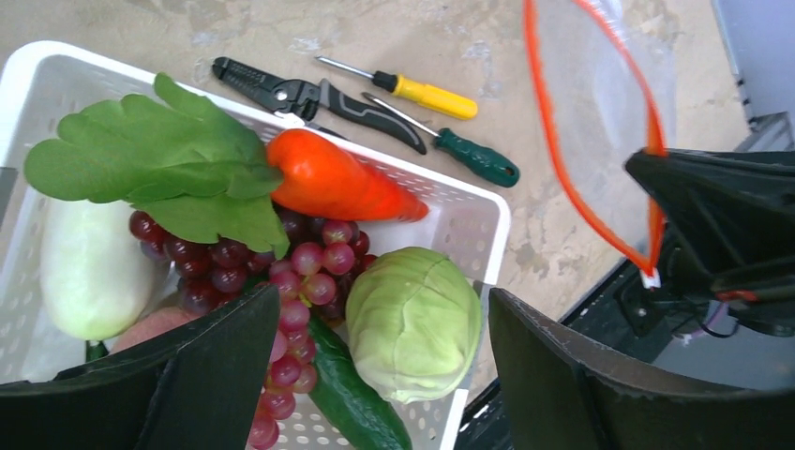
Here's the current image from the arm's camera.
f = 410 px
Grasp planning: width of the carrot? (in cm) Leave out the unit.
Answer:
3.8
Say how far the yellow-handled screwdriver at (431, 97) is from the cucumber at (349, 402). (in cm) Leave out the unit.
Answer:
24.6
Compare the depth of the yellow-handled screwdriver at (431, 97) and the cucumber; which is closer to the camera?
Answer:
cucumber
